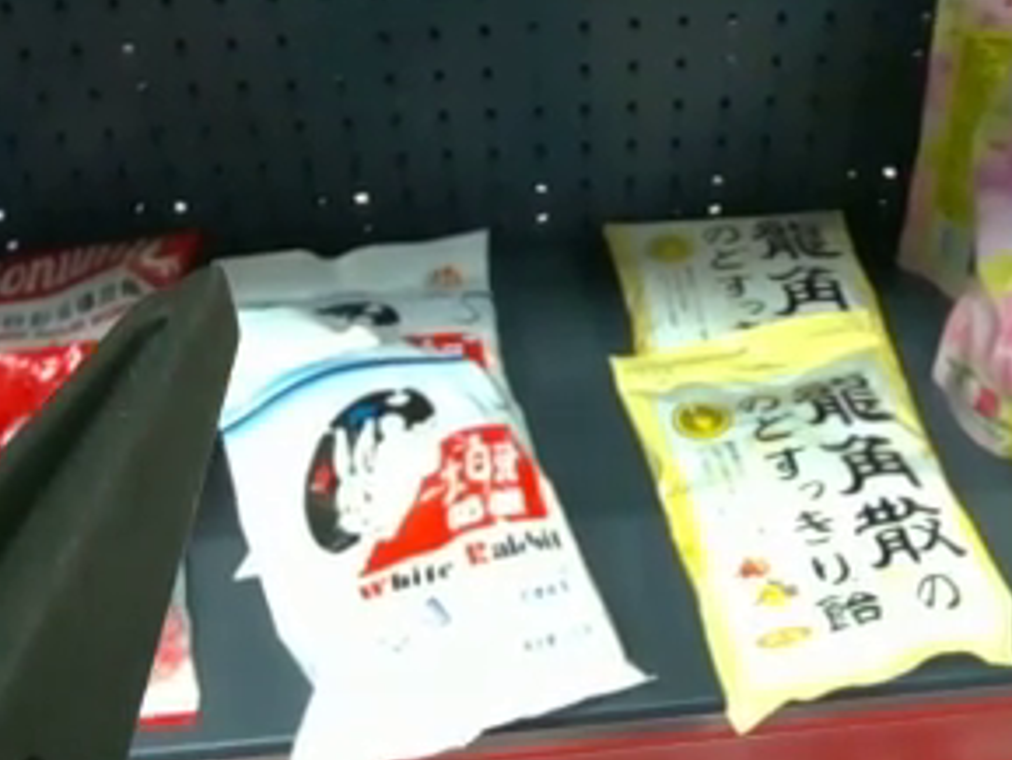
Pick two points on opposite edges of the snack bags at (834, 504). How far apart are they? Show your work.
Actual size ~ 10.6 cm
Opposite edges: (682, 556), (940, 468)
Size in the image = sqrt((940 - 682)**2 + (556 - 468)**2) = 273 px
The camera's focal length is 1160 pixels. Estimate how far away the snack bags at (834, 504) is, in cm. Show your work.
Depth = focal length * actual size / size in the image = 1160 * 10.6 / 273 = 45.0 cm
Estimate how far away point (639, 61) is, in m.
0.488
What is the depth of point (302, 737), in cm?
36.1
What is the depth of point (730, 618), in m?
0.396
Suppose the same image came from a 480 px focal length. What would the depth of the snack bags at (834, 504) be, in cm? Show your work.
Depth = focal length * actual size / size in the image = 480 * 10.6 / 273 = 18.6 cm
